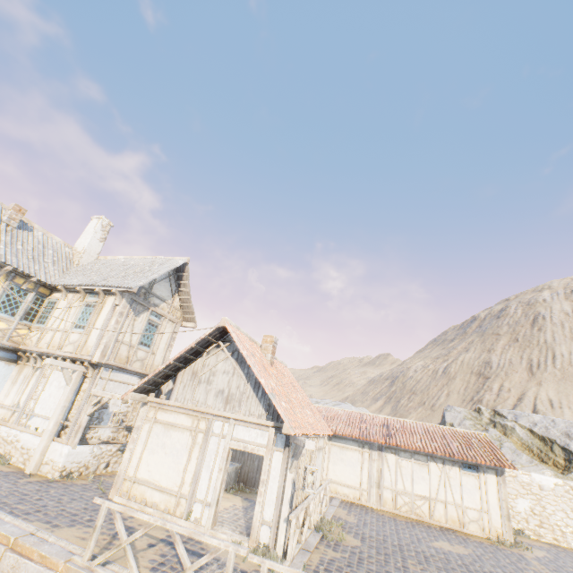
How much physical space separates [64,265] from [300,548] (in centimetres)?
1647

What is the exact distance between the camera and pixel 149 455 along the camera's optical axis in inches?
374

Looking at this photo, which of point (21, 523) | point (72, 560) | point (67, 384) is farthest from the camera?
point (67, 384)

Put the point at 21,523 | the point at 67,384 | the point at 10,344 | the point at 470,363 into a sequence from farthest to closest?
the point at 470,363 > the point at 10,344 > the point at 67,384 > the point at 21,523

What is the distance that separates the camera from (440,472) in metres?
14.4

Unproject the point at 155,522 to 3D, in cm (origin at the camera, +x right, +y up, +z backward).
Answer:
(-247, -444, -539)

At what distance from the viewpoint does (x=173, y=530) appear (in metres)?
5.27

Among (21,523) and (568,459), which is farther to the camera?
(568,459)

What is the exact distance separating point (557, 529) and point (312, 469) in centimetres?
1713

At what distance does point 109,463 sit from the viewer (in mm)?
11984

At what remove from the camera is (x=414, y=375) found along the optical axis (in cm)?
6450

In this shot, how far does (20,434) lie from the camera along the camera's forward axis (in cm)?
1117

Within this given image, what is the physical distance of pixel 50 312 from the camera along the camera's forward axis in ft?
43.5

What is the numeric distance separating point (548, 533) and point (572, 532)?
1074 millimetres

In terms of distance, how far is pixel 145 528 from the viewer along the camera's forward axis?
5395 mm

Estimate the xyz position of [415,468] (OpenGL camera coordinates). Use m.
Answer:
(6.66, -9.38, -14.74)

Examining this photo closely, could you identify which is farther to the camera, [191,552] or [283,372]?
[283,372]

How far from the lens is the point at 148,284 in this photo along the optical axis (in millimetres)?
13828

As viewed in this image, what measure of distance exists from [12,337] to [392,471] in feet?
62.8

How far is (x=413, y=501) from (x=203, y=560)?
13.4 meters

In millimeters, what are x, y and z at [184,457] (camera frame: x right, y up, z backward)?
(-3245, -5475, -9148)

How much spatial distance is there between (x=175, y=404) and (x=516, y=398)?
50.4 metres

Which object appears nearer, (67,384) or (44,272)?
(67,384)
